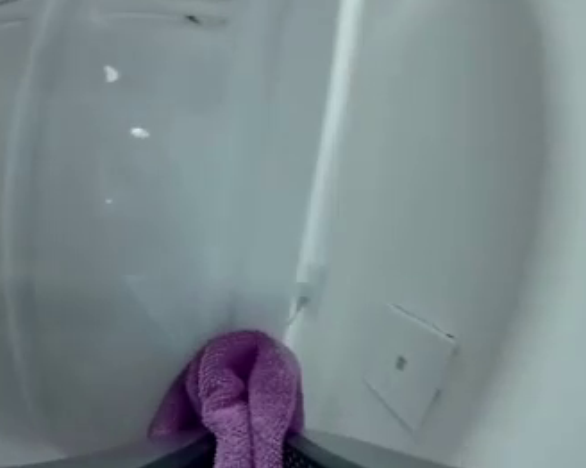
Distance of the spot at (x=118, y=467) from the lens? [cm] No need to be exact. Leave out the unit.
5
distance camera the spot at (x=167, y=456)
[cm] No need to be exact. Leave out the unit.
6
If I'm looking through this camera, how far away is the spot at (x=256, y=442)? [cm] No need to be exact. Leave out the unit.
7
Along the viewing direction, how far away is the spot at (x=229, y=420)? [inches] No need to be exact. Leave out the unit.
3
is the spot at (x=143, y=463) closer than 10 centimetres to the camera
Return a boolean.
true
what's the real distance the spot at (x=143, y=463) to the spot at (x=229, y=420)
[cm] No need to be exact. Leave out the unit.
3
